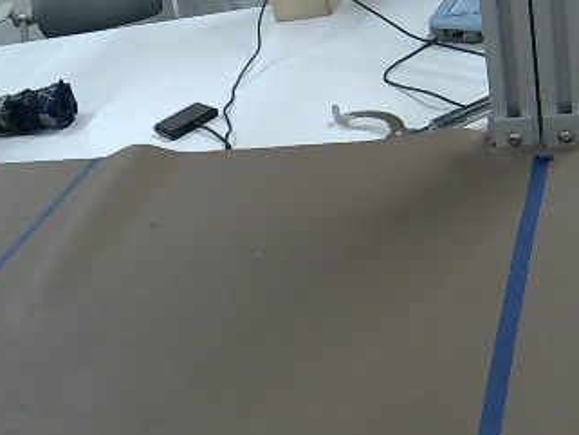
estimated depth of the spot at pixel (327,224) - 0.593 m
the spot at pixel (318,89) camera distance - 1.056 m
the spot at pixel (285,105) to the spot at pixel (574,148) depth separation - 0.437 m
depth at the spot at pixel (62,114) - 1.155 m
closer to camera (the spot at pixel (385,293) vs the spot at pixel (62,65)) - the spot at pixel (385,293)
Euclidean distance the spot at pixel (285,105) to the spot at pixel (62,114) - 0.338 m
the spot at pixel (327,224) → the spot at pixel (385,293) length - 0.094 m
